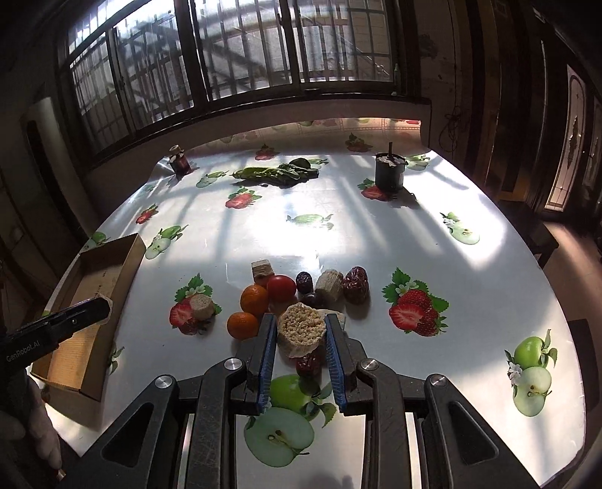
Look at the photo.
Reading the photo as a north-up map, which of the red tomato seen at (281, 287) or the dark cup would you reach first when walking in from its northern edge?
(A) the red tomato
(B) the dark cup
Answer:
B
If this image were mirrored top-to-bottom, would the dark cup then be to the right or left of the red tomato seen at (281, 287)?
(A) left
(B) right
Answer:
B
